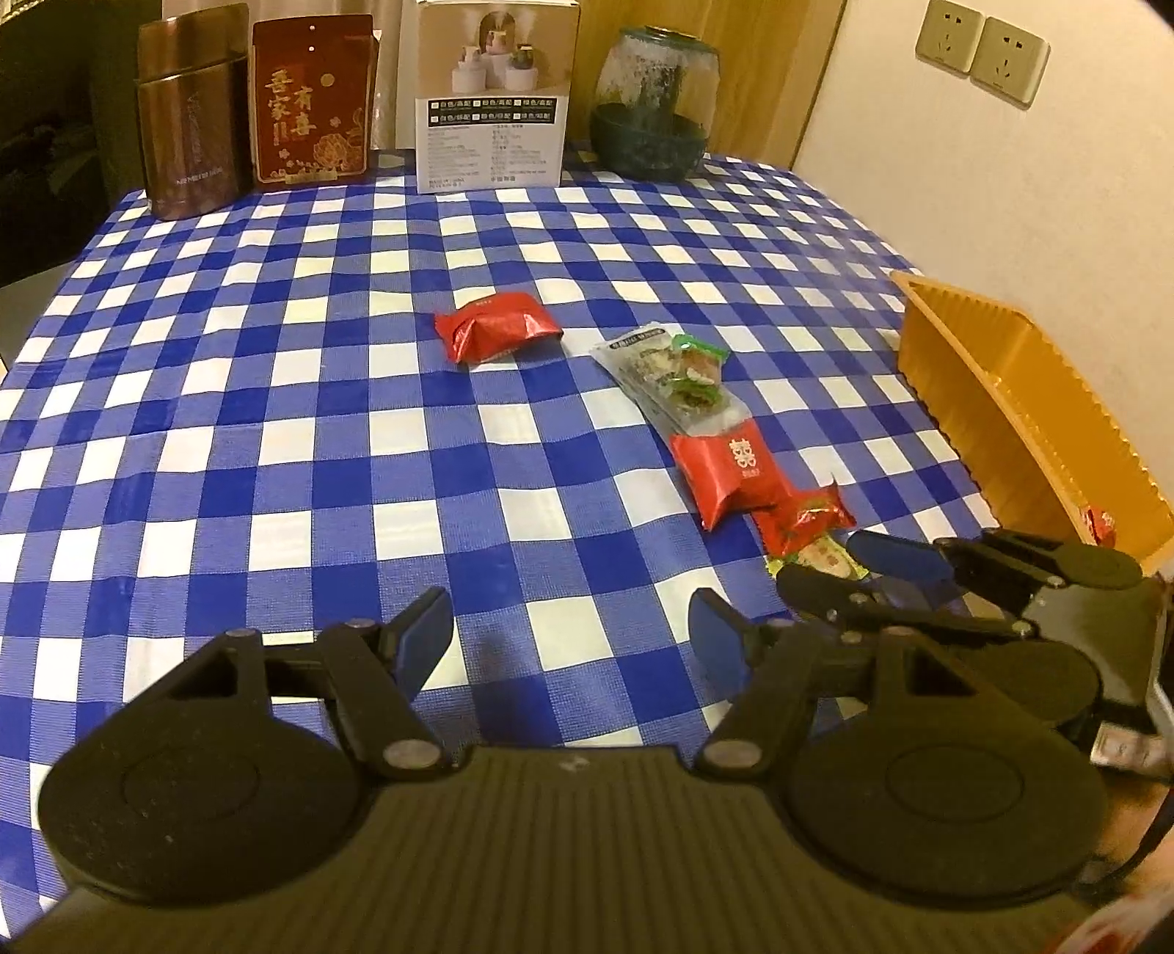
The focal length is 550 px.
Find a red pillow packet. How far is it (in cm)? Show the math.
Location: (491, 326)
Edge pixels: (444, 342), (544, 308)
Size in pixels = sqrt((544 - 444)**2 + (342 - 308)**2) = 106 px
Actual size ~ 5.9 cm
Distance from the camera = focal length * actual size / size in pixels = 550 * 5.9 / 106 = 30.6 cm
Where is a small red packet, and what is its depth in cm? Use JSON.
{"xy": [800, 518], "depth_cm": 22.8}
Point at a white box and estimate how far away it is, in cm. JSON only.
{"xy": [483, 94], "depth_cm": 37.8}
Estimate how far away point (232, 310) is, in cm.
29.3
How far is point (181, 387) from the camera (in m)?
0.246
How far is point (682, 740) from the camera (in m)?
0.178
